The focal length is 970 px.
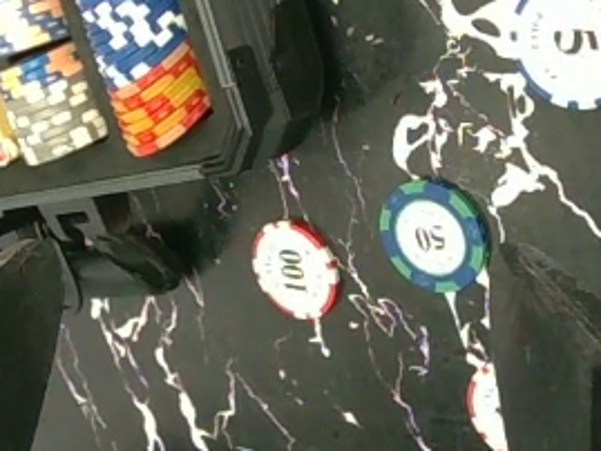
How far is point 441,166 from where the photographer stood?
31.6cm

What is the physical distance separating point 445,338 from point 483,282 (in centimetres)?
3.0

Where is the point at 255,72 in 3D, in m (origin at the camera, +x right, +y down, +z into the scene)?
(-0.013, -0.047, 0.294)

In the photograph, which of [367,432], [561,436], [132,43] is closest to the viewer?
[561,436]

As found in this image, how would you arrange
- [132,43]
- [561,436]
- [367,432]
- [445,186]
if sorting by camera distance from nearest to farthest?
[561,436] < [132,43] < [445,186] < [367,432]

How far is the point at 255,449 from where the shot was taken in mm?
432

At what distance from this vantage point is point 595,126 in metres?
0.28

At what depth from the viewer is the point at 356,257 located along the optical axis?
1.162 ft

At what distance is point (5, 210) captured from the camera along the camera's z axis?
1.294 ft

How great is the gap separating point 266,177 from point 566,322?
26.6 cm

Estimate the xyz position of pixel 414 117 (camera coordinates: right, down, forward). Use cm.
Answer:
(3.7, -3.6, 31.5)

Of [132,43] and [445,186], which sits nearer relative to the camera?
[132,43]

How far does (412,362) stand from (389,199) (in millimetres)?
64

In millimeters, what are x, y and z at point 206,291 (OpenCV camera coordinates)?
(-39, 27, 414)

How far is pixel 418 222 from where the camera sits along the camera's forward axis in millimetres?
326

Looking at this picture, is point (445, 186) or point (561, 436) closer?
point (561, 436)

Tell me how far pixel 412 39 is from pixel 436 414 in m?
0.14

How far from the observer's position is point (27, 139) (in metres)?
0.34

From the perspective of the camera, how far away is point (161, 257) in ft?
1.30

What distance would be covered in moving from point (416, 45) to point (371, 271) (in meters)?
0.09

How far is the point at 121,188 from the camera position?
1.104ft

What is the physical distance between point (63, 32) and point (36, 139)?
0.04 m
